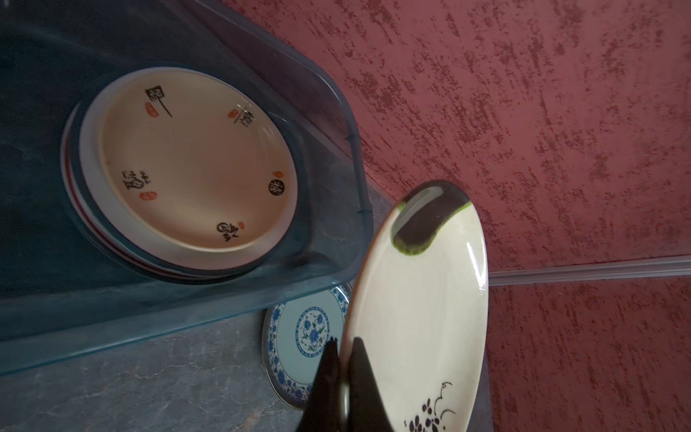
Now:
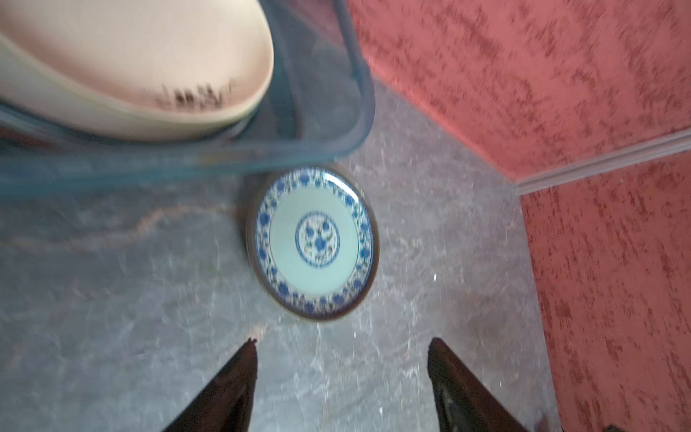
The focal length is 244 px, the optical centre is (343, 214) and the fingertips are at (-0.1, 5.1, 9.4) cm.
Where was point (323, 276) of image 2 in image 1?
[312, 365]
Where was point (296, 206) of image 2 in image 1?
[300, 302]
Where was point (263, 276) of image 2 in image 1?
[269, 365]
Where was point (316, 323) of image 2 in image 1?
[301, 408]
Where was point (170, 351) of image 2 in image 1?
[189, 429]
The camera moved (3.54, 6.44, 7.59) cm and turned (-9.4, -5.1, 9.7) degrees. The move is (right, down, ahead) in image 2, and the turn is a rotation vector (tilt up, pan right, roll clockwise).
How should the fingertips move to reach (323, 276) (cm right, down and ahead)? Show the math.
Same point in image 1: (312, 365)
Lens distortion: small, but non-square pixels can throw off triangulation
Depth by eye ≈ 24.6 cm
Right of the camera ≈ -2.0 cm
Down from the camera ≈ 5.8 cm
From the fingertips = (right, down, depth) - fingertips = (-2.0, 5.8, 24.6) - (-0.1, 5.1, 9.4) = (-1.9, 0.7, 15.2) cm
Between the fingers? no
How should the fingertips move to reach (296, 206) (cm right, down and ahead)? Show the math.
Same point in image 1: (300, 302)
Lens distortion: small, but non-square pixels can throw off triangulation
Depth by eye ≈ 24.4 cm
Right of the camera = (x - centre x) * depth / focal length = (296 - 343) * 24.4 / 244 = -4.7 cm
Down from the camera = (y - centre y) * depth / focal length = (206 - 214) * 24.4 / 244 = -0.8 cm
From the fingertips = (right, down, depth) - fingertips = (-4.7, -0.8, 24.4) - (-0.1, 5.1, 9.4) = (-4.6, -5.9, 15.0) cm
Between the fingers? no
